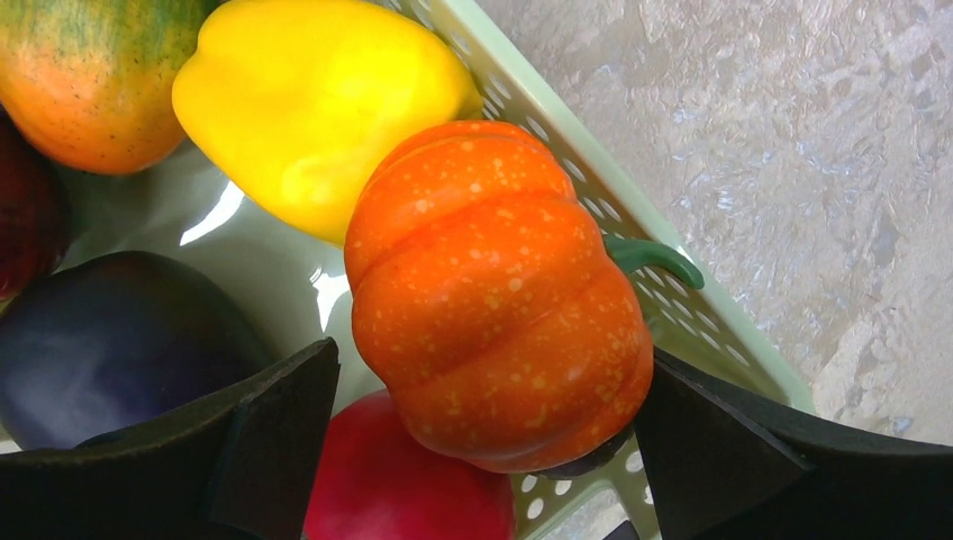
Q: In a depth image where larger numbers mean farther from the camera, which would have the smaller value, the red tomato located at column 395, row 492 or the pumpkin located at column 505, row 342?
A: the pumpkin
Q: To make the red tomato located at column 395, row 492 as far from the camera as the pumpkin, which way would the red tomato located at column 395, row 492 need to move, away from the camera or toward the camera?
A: toward the camera
